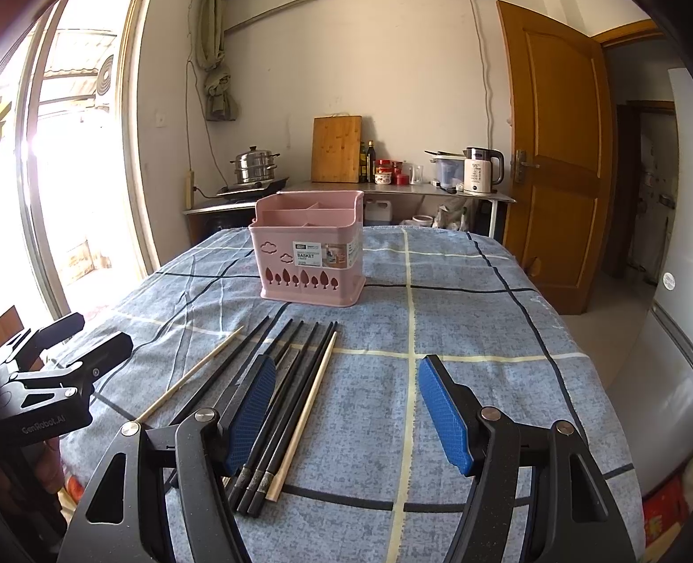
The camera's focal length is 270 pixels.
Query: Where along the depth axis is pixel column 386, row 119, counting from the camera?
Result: About 1.464 m.
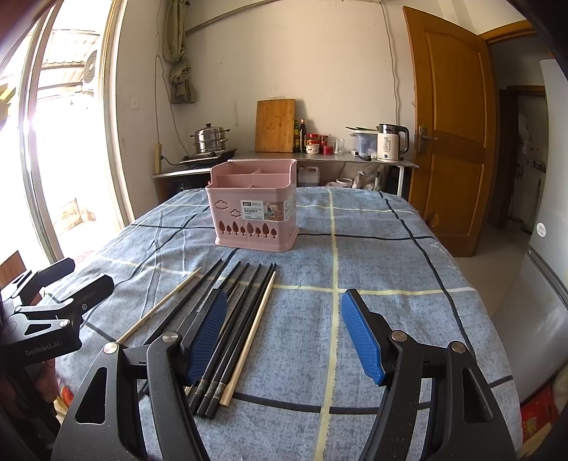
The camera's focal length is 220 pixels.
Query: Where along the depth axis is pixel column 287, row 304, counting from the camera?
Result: About 0.255 m.
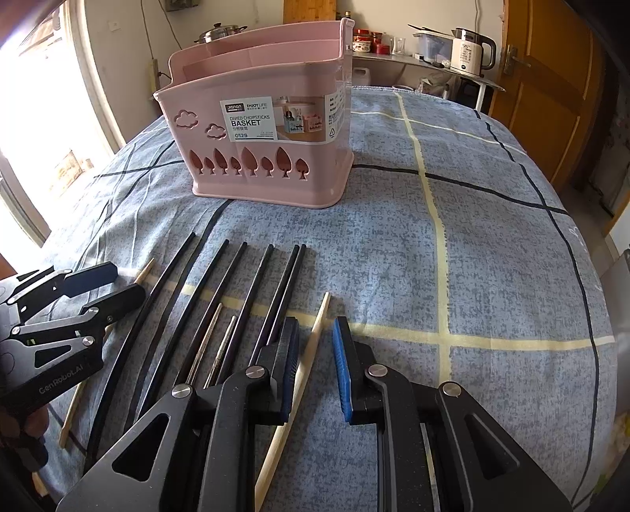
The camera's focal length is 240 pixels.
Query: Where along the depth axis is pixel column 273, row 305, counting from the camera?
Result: About 0.135 m.
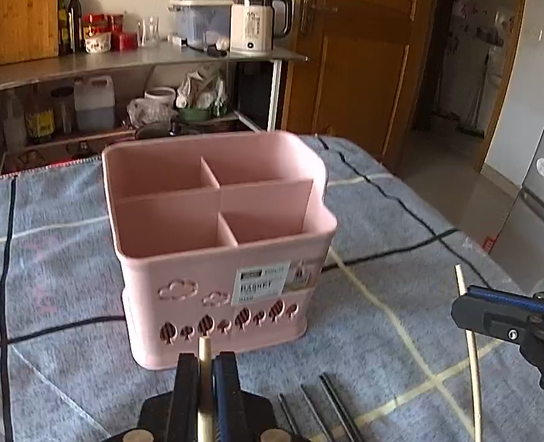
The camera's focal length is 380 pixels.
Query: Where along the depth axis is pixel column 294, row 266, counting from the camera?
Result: About 0.258 m.
